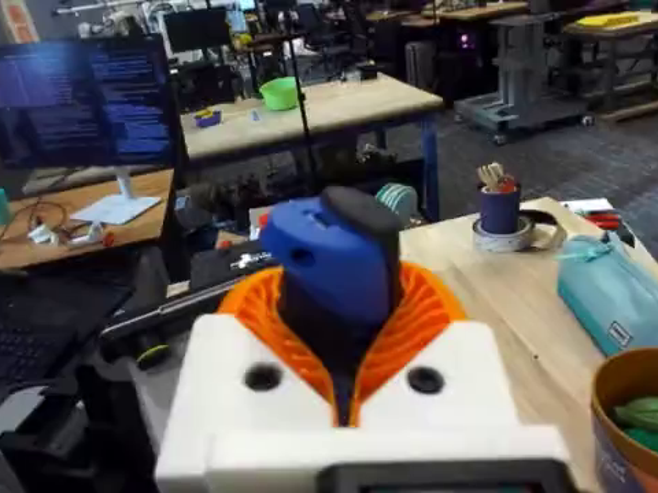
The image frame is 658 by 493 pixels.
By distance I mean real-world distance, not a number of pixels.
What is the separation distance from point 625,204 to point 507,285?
225.7 centimetres

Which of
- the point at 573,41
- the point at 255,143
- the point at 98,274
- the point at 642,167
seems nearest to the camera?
the point at 98,274

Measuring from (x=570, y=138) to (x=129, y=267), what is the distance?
3.20 m

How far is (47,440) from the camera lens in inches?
14.11

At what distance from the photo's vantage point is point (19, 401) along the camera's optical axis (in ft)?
1.28

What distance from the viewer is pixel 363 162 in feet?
8.01

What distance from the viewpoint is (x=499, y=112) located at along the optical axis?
152.42 inches

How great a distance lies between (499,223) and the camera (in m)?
0.83

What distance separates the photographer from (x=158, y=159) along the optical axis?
1469mm

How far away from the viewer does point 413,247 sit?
35.05 inches

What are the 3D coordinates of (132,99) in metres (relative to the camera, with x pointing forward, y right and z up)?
(1.401, -0.553, 0.415)

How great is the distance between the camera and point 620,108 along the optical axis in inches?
148.83

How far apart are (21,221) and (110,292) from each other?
0.87 m

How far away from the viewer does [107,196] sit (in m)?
1.68

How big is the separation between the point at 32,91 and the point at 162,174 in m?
0.49

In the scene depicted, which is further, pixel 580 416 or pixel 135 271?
pixel 135 271

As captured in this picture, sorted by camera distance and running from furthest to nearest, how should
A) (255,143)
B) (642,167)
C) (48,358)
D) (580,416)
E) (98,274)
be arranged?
(642,167), (255,143), (98,274), (48,358), (580,416)

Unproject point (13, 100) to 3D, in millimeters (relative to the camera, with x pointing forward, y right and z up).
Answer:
(1470, -933, 432)

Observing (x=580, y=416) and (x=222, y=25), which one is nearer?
(x=580, y=416)

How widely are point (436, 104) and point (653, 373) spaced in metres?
1.90

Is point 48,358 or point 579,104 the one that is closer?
point 48,358

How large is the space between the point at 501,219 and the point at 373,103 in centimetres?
160.5

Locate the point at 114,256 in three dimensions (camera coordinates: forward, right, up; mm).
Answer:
(1407, -602, -29)
